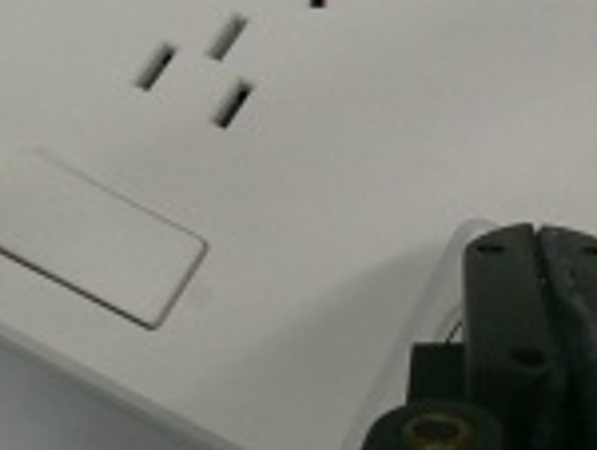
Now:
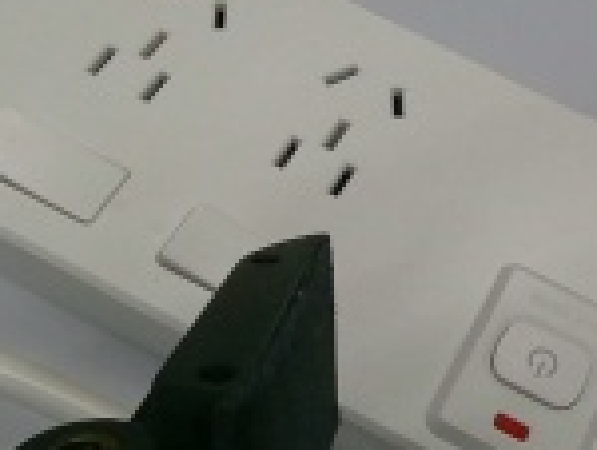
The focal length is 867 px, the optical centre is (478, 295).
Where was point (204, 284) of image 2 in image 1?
[35, 265]
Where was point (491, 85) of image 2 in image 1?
out of view
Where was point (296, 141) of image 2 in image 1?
[169, 49]
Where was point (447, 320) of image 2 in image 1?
[378, 306]
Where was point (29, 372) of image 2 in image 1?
out of view
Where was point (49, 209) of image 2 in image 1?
out of view
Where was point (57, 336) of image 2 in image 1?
out of view
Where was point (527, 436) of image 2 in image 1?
out of view
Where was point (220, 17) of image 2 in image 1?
out of view
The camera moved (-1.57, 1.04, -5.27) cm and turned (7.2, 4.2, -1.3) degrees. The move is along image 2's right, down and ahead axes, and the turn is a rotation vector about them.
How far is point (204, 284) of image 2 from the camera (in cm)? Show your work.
Same point in image 1: (35, 265)
Lens distortion: small
Without the rotation = (35, 265) rotated by (-7.2, -4.2, 1.3) degrees = (-50, 364)
Shift in x = -50 - 204 = -254 px
Pixels from centre = -50 - 478 = -528 px
Depth = (focal length * move right - pixels from centre * move ahead) / shift = (867 * (-1.57) - (-528) * (-5.27)) / (-254) = (-1361.19 - 2782.56) / (-254) = -4143.75 / (-254) = 16.3 cm
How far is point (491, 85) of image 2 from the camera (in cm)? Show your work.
Same point in image 1: out of view, so can't triangulate
Depth: about 19.0 cm
